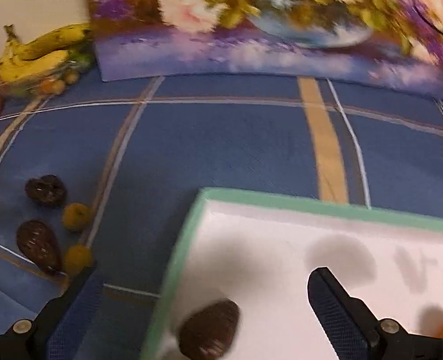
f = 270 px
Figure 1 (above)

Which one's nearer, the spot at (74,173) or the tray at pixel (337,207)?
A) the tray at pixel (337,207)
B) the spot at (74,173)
A

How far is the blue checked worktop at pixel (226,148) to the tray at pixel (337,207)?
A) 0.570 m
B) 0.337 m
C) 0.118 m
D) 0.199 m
C

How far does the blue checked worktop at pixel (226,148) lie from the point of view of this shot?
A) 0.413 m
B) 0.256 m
B

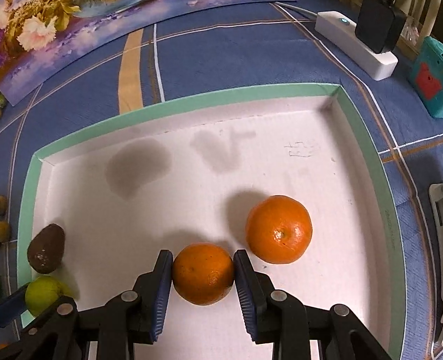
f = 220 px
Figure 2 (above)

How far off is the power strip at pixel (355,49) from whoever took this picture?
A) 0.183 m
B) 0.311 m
A

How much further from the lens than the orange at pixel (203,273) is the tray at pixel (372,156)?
0.026 m

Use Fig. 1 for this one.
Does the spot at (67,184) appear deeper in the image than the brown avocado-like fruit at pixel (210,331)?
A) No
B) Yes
B

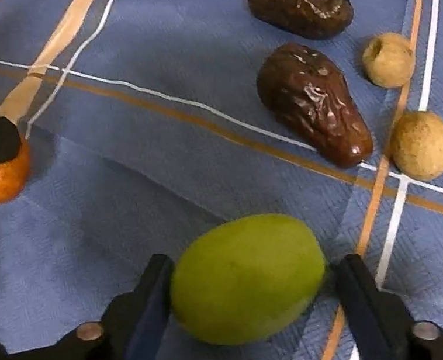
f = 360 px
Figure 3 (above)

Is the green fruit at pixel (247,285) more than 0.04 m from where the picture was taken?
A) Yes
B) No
A

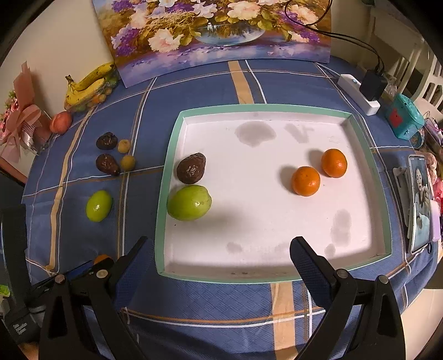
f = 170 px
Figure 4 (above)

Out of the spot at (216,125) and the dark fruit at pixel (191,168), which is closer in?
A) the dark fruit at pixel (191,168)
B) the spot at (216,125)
A

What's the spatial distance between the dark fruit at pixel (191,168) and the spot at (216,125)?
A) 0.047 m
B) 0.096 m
B

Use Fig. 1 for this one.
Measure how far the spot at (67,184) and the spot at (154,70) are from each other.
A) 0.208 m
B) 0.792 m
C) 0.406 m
A

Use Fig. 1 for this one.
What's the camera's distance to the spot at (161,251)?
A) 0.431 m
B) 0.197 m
B

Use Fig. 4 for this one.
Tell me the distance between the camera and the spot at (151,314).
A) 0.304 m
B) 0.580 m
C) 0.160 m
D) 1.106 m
C

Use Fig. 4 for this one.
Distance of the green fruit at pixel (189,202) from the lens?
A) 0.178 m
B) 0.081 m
A

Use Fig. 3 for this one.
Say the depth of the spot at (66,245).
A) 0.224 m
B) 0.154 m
B

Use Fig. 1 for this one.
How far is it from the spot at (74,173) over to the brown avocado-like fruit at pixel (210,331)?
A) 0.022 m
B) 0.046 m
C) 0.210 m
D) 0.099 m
C

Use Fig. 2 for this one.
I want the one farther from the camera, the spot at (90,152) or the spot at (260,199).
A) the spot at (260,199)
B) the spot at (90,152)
B

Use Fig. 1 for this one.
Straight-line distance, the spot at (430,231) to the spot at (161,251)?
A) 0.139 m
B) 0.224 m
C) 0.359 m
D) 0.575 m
B

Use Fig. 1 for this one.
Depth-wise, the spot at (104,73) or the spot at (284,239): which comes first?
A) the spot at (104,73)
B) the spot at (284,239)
B

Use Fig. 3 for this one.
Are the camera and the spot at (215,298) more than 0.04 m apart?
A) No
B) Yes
B

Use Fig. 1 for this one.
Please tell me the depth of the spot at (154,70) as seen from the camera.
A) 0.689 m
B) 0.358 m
B

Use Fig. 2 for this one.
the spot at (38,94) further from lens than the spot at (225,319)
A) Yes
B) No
A

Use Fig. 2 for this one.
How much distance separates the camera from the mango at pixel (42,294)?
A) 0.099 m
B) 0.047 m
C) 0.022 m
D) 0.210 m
A

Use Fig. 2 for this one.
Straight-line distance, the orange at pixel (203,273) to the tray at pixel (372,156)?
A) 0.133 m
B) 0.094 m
A

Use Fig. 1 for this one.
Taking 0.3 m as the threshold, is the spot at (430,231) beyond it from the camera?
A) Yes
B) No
B

